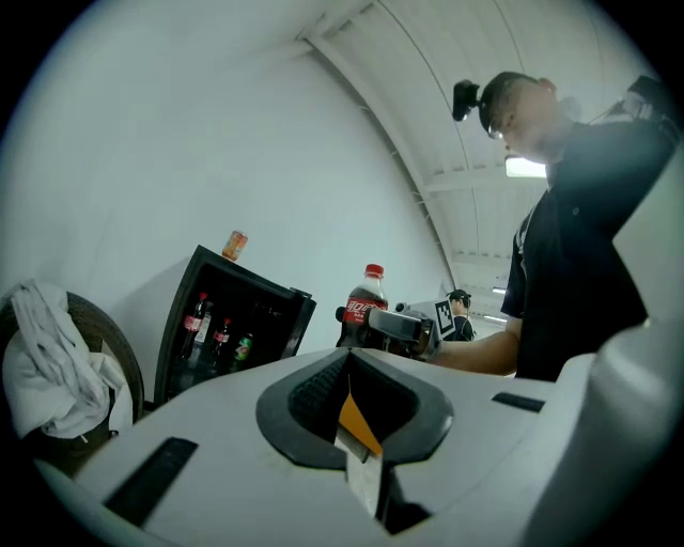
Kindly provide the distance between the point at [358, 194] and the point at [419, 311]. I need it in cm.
117 centimeters

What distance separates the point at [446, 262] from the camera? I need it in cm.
319 centimeters

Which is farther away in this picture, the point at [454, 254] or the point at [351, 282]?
the point at [454, 254]

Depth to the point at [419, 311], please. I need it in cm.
25 centimeters

